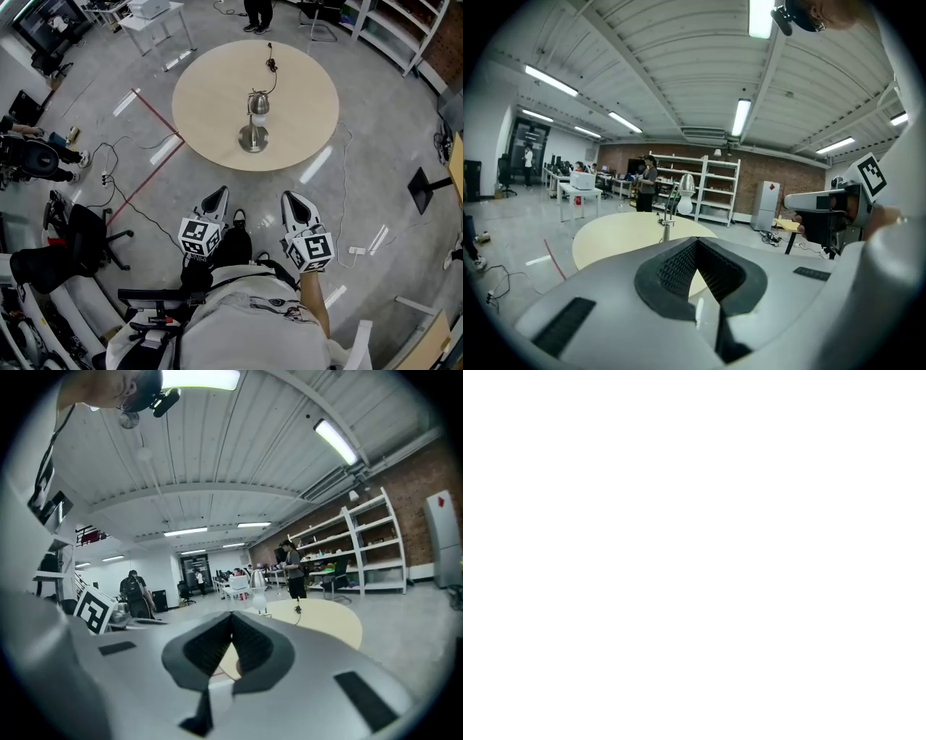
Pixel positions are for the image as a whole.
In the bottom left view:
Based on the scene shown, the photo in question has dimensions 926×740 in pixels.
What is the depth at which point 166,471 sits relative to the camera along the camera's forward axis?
4.286ft

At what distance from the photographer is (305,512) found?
3180 millimetres

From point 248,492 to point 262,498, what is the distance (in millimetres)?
720

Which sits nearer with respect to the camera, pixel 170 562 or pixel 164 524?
pixel 164 524

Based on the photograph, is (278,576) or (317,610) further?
(278,576)

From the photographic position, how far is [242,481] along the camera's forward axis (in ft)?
6.370

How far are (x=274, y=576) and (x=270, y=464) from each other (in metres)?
4.869

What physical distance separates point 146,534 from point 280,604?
4078mm

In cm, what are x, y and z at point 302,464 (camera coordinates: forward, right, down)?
(152.2, 136.1, -179.7)

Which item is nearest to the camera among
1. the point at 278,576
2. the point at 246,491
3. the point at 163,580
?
the point at 246,491

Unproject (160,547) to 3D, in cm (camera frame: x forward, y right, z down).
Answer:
(420.6, -309.2, -39.5)

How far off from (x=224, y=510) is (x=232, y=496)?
0.614 m

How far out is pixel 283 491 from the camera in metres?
2.322

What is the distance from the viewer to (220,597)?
4.724m

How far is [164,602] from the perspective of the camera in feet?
12.206

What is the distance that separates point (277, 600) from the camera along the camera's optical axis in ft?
10.075

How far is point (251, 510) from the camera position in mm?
3194
